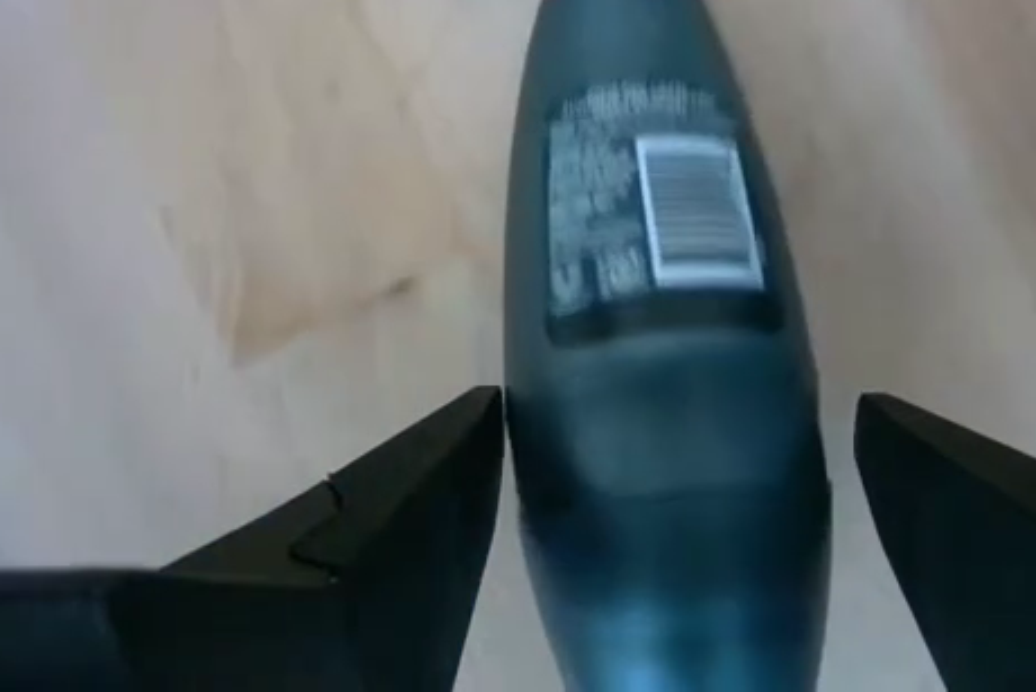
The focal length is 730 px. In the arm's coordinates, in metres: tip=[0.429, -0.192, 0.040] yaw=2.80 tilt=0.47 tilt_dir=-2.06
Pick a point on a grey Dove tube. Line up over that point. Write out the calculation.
Grey Dove tube: at (672, 485)
Where the gripper would land: (683, 420)
Error right in the image: about -0.005 m
Error up in the image: about -0.006 m
Image right, in the arm's axes = (cos(yaw), sin(yaw)) = (cos(2.80), sin(2.80)) = (-0.942, 0.335)
Image up, in the arm's axes = (-sin(yaw), cos(yaw)) = (-0.335, -0.942)
Move = error right * image right + error up * image up = -0.005 * (-0.942, 0.335) + (-0.006) * (-0.335, -0.942) = (0.007, 0.004) m
New position = tip + move = (0.429, -0.192) + (0.007, 0.004) = (0.436, -0.188) m
Distance to move = sqrt(0.007^2 + 0.004^2) = 0.008 m
Lined up before moving (within 0.02 m)? 0.008 < 0.02, so yes
